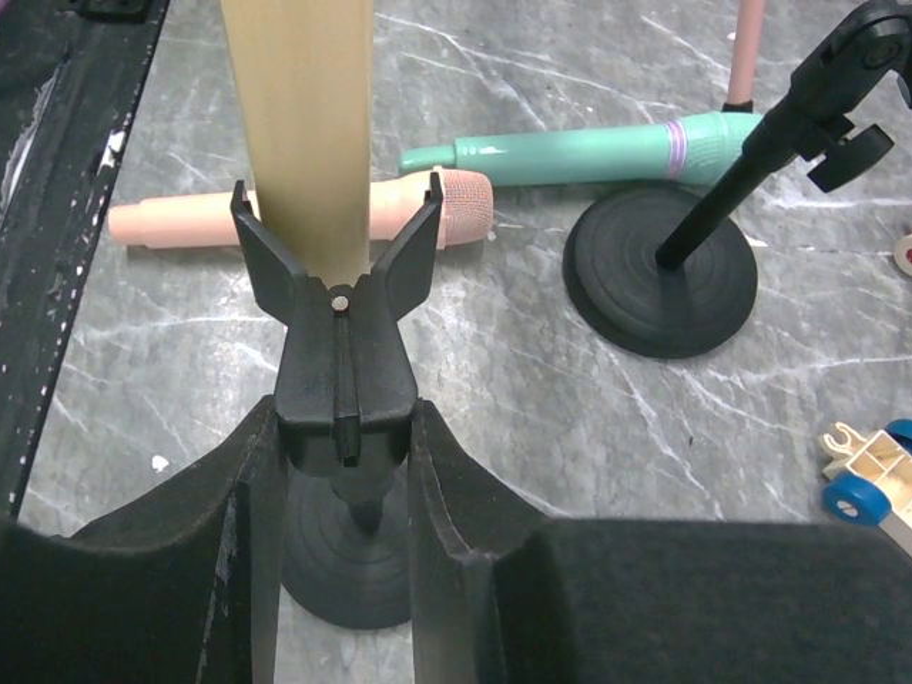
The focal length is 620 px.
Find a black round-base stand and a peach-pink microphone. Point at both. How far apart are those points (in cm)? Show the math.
Black round-base stand: at (666, 312), depth ~ 36.0 cm
Peach-pink microphone: at (167, 221), depth ~ 37.5 cm
Gap across the image ~ 30.1 cm
Depth gap = 37.5 - 36.0 = 1.5 cm
Total distance = sqrt(gap across the image**2 + depth gap**2) = sqrt(30.1**2 + 1.5**2) = 30.1 cm
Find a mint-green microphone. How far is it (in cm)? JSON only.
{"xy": [683, 150], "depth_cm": 38.0}
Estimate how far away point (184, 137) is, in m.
0.432
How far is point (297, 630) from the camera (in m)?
0.315
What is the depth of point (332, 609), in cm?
30.9
